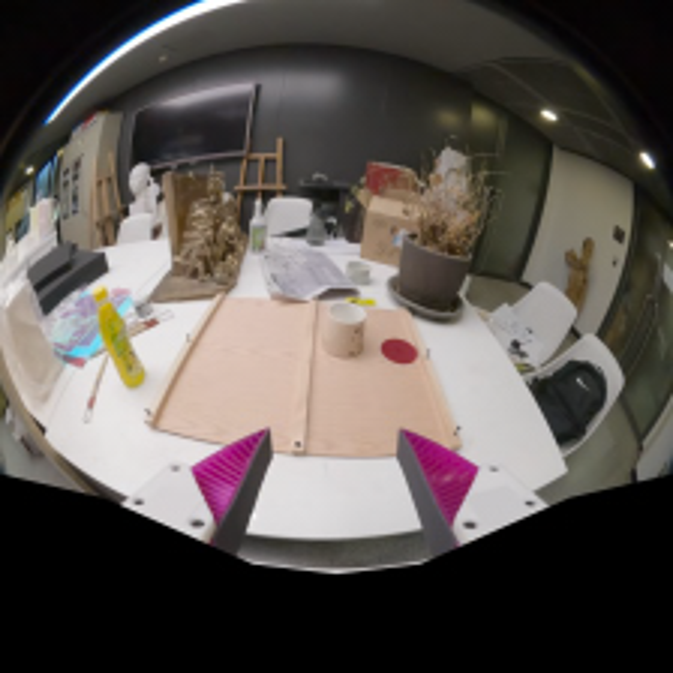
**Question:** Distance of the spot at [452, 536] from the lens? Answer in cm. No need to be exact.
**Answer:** It's roughly 6 cm from the lens.

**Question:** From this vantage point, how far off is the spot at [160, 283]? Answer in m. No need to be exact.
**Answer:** Depth: 0.72 m.

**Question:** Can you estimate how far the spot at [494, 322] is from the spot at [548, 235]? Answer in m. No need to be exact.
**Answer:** Somewhere around 3.06 m.

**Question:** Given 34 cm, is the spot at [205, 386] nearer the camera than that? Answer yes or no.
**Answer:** No.

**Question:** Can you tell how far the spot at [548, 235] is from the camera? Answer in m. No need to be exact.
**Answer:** Looks like 2.77 m.

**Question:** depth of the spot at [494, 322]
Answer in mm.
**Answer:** Roughly 1350 mm from the viewpoint.

